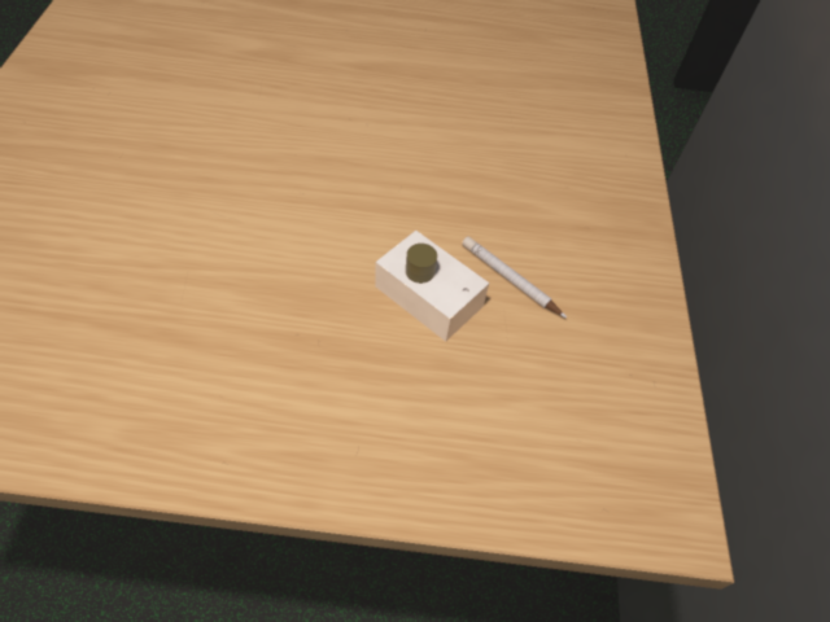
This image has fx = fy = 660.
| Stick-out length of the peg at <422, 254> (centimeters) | 2.7 |
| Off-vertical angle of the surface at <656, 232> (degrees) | 90 |
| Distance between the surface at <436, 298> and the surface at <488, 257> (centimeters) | 11.1 |
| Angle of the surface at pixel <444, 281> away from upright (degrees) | 90 |
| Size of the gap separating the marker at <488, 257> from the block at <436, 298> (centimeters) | 4.6 |
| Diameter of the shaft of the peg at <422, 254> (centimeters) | 3.2 |
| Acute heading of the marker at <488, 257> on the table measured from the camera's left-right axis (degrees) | 45 |
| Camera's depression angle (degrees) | 55 |
